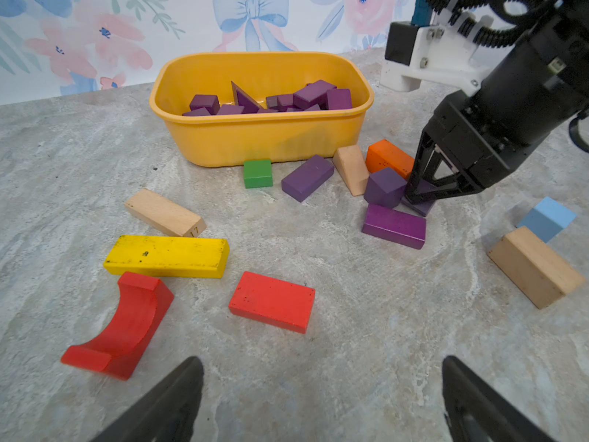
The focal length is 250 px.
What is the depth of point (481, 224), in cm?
26.7
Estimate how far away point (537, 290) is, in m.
0.209
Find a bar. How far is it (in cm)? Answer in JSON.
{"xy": [307, 177], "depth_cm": 27.3}
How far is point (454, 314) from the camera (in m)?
0.205
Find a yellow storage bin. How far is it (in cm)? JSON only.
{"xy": [266, 133], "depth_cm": 26.4}
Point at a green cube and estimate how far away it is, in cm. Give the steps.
Location: (257, 174)
Edges: (243, 175), (271, 172)
Size in pixels = √((271 - 243)² + (175 - 172)²) = 28 px
True size ≈ 3.0 cm
Depth = focal length × true size / size in pixels = 250 × 3.0 / 28 = 26.8 cm
